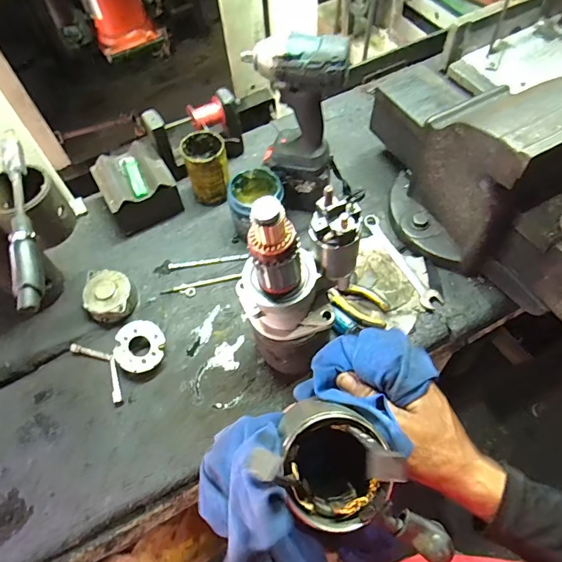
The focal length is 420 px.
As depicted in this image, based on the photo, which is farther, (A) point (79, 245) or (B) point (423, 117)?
(A) point (79, 245)

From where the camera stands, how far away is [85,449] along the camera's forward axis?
609mm

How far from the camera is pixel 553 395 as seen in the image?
137.5 centimetres

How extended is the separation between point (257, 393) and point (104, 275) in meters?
0.324

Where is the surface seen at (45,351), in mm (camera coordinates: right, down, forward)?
(-396, 119, 707)

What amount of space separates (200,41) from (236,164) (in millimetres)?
2089

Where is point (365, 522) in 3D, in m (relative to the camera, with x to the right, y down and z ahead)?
(0.058, 0.166, 0.285)

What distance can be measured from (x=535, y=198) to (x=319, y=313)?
0.331m

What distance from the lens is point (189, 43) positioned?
2.572 meters

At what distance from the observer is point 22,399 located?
652 millimetres

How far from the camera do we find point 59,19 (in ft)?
2.794

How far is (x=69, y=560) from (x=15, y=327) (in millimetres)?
372

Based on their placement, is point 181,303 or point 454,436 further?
point 181,303

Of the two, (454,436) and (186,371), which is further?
(186,371)

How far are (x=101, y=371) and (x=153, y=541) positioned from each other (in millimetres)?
417

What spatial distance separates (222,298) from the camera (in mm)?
718

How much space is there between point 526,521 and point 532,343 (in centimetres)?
136.2

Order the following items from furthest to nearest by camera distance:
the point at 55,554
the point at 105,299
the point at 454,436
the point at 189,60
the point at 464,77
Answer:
the point at 189,60 > the point at 464,77 > the point at 105,299 > the point at 55,554 > the point at 454,436

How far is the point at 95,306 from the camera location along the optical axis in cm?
67.8

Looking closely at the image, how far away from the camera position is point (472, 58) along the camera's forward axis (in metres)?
0.986

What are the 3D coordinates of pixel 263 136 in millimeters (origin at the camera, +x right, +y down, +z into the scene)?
(-36, -305, 907)

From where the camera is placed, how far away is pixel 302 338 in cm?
54.5

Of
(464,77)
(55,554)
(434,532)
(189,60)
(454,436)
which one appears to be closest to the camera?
(434,532)
